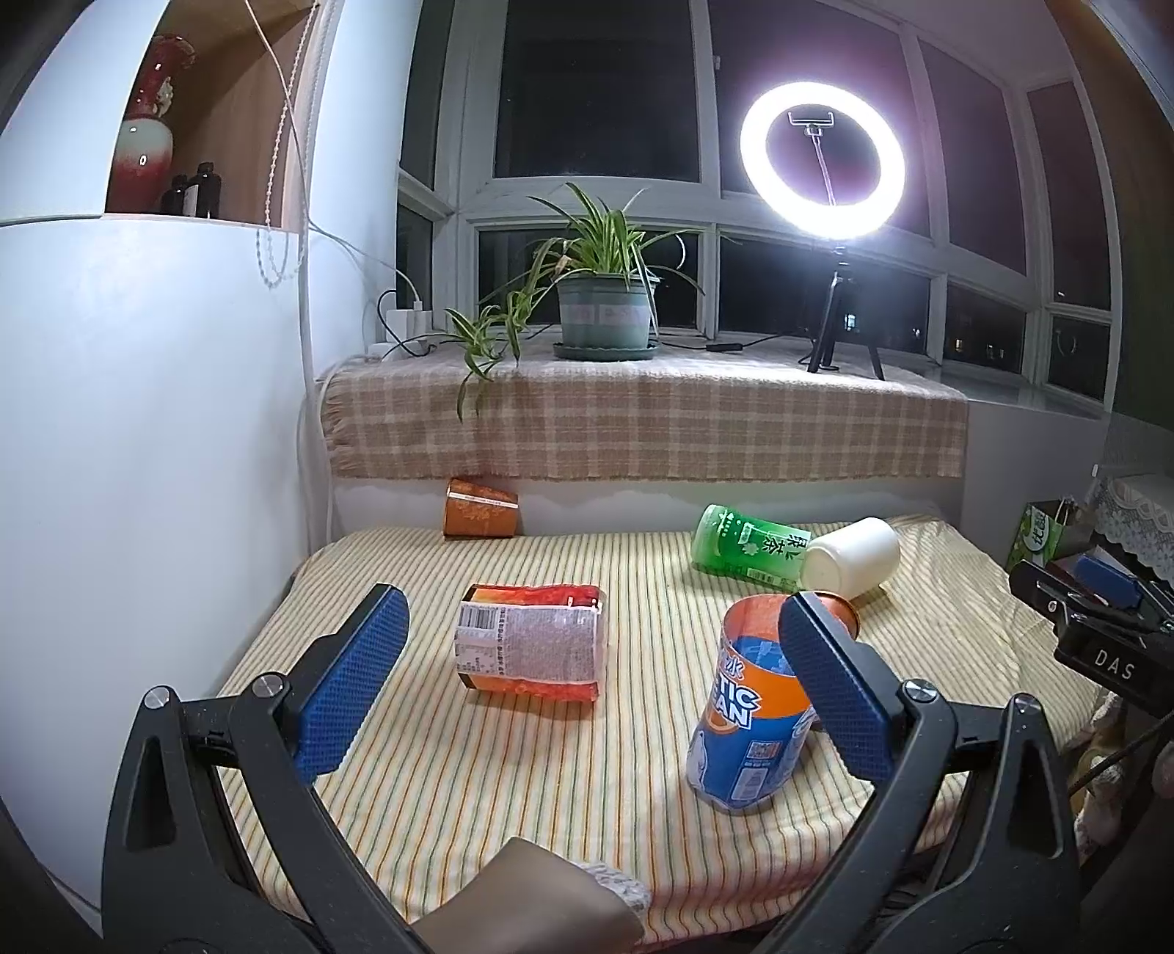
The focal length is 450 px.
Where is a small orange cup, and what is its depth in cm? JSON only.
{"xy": [480, 508], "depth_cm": 50.4}
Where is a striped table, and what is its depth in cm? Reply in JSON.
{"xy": [439, 793], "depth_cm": 21.0}
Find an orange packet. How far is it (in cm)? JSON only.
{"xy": [531, 646], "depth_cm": 26.5}
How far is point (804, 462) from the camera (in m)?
0.537
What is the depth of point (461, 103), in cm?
92.7
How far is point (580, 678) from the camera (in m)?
0.259
